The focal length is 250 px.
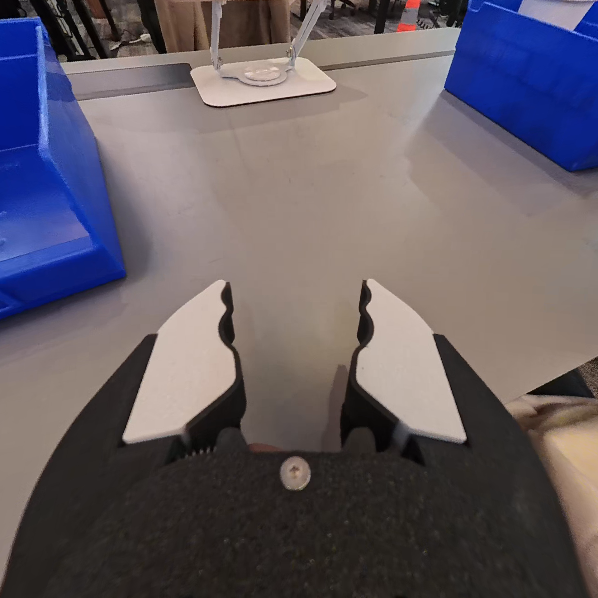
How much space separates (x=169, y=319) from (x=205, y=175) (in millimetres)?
254

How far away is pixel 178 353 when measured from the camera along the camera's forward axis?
3.19 inches

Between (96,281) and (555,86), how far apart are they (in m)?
0.524

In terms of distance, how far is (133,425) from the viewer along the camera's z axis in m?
0.061

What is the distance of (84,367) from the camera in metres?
0.172

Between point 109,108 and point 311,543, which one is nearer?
point 311,543

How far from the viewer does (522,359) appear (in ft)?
0.594

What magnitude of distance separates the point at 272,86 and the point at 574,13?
1.368 ft

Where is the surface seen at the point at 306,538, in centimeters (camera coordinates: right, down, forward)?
(0.1, 3.9, 4.1)

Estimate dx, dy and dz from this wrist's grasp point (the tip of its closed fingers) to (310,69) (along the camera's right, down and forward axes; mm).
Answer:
(22, -412, 318)

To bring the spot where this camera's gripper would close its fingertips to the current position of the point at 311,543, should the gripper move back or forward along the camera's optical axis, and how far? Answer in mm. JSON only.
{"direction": "back", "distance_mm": 103}

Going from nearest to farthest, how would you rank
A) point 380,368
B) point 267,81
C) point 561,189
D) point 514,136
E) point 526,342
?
point 380,368
point 526,342
point 561,189
point 514,136
point 267,81

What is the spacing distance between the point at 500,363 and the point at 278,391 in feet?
0.521

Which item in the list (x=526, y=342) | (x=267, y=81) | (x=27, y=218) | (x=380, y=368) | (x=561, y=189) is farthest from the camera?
(x=267, y=81)

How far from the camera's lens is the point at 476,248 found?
238 millimetres

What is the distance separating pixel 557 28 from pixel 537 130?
0.316 ft

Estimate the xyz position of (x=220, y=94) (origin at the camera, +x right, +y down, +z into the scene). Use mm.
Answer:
(-124, -324, 398)

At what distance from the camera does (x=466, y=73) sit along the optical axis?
0.389 m

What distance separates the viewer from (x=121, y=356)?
0.176 m

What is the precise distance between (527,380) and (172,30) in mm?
1469

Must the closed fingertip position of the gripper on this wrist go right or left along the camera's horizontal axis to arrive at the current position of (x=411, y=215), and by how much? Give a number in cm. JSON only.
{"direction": "right", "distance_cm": 11.9}

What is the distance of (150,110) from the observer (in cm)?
37.2

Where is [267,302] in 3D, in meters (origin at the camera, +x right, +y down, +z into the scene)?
(-0.026, 0.003, 0.202)

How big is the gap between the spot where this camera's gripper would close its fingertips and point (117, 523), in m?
0.115

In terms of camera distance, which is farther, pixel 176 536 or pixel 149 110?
pixel 149 110

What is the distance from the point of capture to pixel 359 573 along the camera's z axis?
0.124 ft

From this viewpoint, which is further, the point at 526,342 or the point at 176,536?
the point at 526,342
